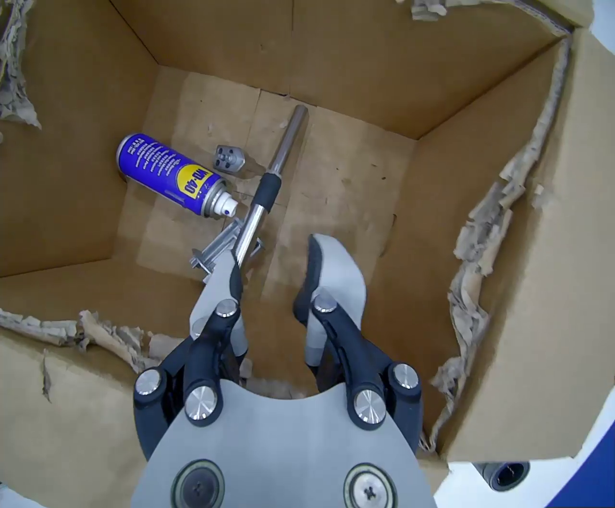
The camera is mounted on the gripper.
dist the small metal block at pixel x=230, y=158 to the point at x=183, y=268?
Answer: about 26.0 cm
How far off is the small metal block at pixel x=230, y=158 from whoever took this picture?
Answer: about 45.3 cm
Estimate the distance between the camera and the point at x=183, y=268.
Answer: about 51.7 cm
